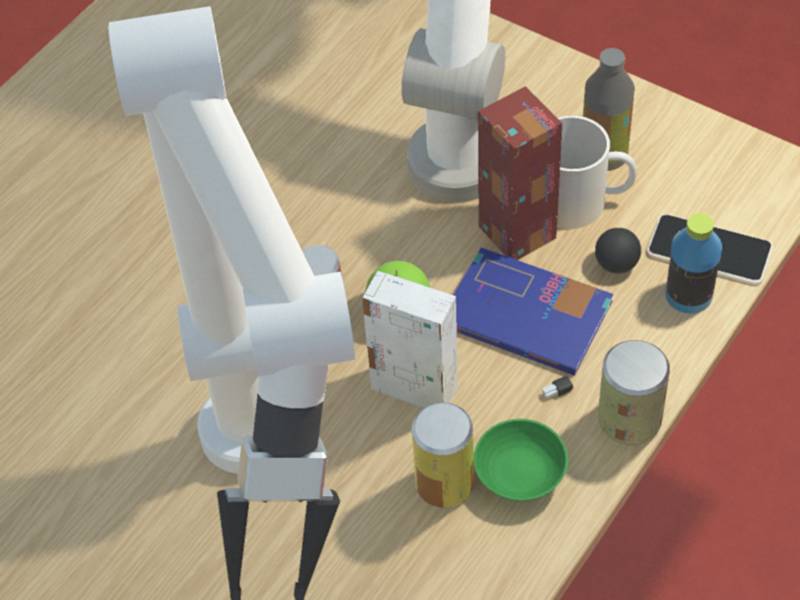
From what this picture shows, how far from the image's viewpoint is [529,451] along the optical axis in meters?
1.90

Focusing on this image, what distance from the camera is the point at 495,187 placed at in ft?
6.56

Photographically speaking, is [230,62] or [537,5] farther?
[537,5]

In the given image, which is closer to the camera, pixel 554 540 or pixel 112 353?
pixel 554 540

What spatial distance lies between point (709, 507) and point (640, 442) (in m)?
1.03

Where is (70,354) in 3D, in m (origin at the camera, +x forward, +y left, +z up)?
(2.016, 0.397, -0.066)

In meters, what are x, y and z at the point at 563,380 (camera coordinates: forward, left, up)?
(1.948, -0.190, -0.094)

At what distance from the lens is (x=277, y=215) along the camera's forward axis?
1.49m

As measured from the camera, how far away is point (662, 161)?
84.96 inches

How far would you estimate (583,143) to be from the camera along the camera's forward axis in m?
2.09

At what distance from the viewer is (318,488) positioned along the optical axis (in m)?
1.58

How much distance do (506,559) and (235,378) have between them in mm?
356

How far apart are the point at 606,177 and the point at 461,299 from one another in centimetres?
24.1

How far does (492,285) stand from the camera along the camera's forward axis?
6.669ft

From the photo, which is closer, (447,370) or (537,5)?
(447,370)

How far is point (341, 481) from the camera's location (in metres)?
1.90

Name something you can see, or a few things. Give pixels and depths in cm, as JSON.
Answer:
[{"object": "bottle", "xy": [611, 101], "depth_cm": 205.1}]

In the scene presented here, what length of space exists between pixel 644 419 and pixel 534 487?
14.4 centimetres
